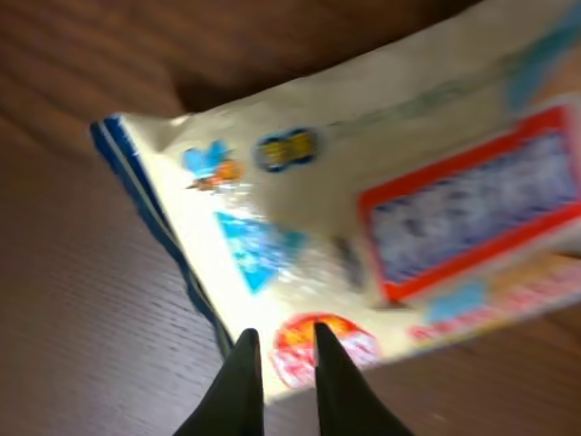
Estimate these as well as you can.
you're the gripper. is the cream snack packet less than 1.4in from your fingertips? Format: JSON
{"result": false}
